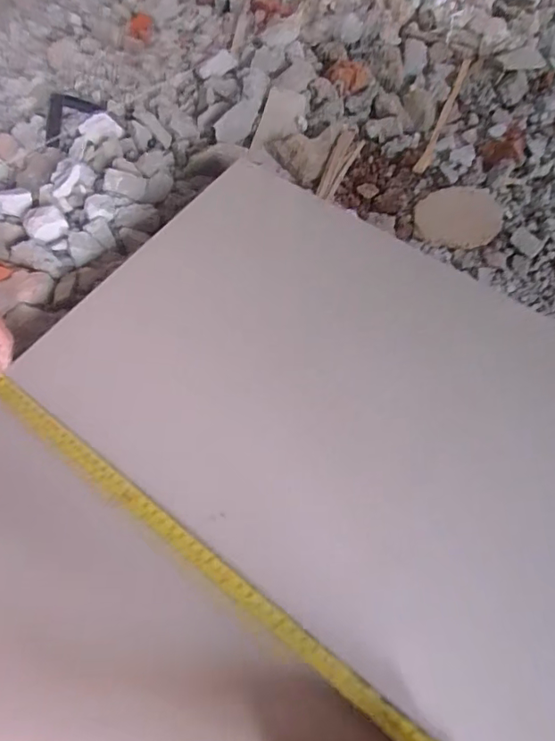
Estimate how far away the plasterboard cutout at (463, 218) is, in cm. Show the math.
Endpoints: (413, 216), (503, 216)
Physical size ≈ 10.9 cm
Size in the image = 503 - 413 = 90 px
Focal length ≈ 520 px
Distance = focal length × physical size / size in the image = 520 × 10.9 / 90 = 63.0 cm
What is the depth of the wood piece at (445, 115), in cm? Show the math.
Endpoints: (471, 58), (418, 174)
Physical size ≈ 17.7 cm
Size in the image = √((471 - 418)² + (174 - 58)²) = 128 px
Distance = focal length × physical size / size in the image = 520 × 17.7 / 128 = 71.9 cm
